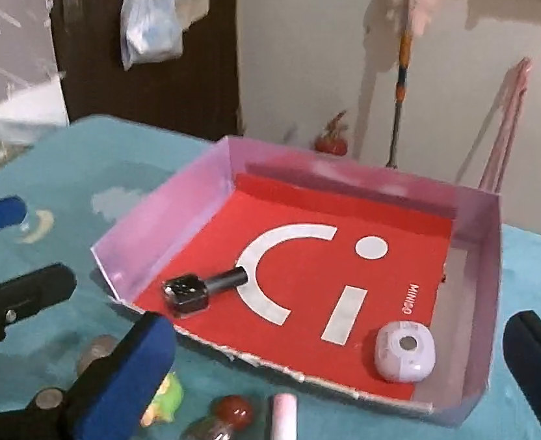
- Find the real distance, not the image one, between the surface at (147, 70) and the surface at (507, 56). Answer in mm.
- 1136 millimeters
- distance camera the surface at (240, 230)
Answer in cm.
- 43.7 centimeters
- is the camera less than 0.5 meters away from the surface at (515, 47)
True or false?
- False
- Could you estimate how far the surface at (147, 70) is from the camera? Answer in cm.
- 114.4 centimeters
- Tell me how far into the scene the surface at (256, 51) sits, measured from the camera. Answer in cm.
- 148.7 centimeters
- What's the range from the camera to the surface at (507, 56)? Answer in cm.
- 101.7 centimeters
